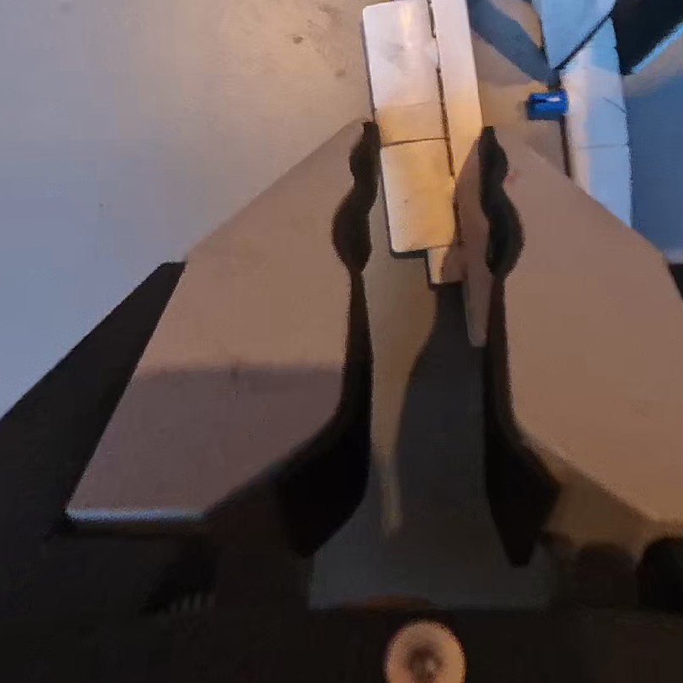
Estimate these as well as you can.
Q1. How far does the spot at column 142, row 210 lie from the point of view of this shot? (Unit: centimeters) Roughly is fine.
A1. roughly 15 cm

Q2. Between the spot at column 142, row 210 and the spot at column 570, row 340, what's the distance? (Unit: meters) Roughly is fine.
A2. roughly 0.10 m

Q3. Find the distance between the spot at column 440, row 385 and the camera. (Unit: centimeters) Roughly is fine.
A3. roughly 16 cm

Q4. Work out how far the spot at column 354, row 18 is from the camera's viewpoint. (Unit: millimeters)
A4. roughly 146 mm

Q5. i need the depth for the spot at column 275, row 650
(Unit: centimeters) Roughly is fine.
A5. roughly 6 cm

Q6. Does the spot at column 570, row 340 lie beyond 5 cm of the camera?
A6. yes

